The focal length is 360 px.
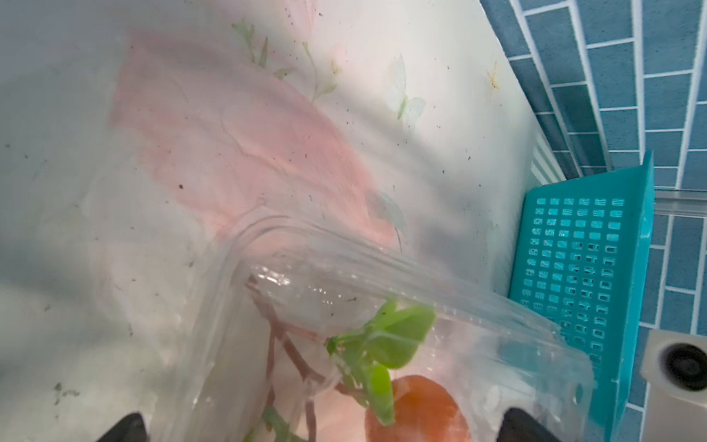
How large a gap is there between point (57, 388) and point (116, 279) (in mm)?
32

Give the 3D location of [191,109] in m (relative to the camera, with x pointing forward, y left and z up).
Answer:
(0.122, 0.058, 0.037)

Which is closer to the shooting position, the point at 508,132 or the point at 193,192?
the point at 193,192

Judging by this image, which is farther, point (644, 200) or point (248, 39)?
point (644, 200)

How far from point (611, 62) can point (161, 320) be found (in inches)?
17.59

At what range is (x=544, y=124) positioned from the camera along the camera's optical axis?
1.704 feet

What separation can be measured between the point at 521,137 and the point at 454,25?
0.186m

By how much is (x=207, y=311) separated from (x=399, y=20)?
0.184 m

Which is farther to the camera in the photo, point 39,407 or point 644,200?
point 644,200

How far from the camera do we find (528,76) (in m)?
0.421

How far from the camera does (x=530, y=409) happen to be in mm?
342

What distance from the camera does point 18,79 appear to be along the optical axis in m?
0.085

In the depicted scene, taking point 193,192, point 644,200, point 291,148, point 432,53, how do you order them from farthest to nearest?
point 644,200, point 432,53, point 291,148, point 193,192

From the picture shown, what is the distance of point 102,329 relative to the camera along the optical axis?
0.348ft

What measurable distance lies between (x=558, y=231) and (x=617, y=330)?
0.100 m

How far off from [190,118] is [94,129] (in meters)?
0.030

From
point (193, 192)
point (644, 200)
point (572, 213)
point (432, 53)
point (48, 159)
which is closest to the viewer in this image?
point (48, 159)

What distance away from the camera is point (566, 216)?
399 millimetres

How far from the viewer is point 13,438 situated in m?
0.091

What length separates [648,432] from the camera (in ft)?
0.596

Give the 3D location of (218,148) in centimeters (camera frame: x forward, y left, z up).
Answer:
(13.1, 5.2, 2.6)

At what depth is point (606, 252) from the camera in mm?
365

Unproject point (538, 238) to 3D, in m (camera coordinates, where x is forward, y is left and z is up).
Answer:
(0.414, -0.200, -0.018)
